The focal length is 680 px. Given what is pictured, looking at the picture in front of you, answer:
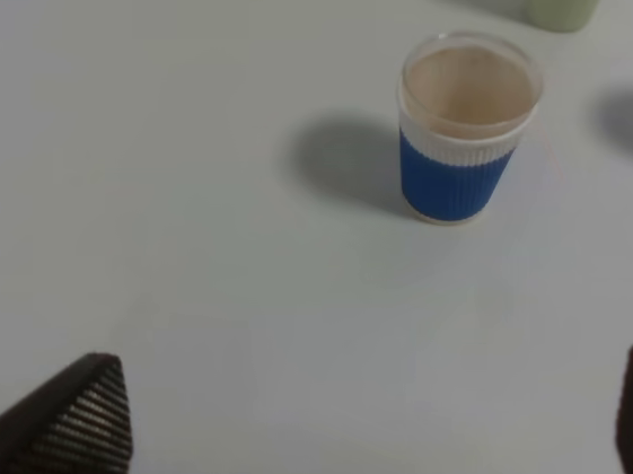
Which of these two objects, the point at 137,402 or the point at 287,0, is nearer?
the point at 137,402

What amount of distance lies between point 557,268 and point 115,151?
0.182 m

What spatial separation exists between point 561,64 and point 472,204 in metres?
0.101

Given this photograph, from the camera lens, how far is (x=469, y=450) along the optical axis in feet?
0.718

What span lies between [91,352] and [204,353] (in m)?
0.039

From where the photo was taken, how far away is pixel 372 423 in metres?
0.224

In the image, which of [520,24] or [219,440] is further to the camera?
[520,24]

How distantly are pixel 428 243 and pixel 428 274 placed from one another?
1.4 cm

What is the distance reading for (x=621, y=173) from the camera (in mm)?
278

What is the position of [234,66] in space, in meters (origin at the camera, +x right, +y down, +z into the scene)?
(-0.037, -0.078, 0.313)

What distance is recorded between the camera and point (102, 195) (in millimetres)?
275

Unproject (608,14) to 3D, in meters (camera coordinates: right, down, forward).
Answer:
(0.139, -0.106, 0.329)

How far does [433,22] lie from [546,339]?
6.50 inches

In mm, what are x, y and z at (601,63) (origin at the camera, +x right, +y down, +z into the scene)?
(129, -78, 313)

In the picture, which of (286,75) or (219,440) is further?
(286,75)

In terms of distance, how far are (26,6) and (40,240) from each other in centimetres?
14.0

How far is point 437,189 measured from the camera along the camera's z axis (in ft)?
0.809

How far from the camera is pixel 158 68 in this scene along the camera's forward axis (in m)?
0.313

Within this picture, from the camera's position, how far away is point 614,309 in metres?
0.245

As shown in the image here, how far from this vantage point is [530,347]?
238 millimetres

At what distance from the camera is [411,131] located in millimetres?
227
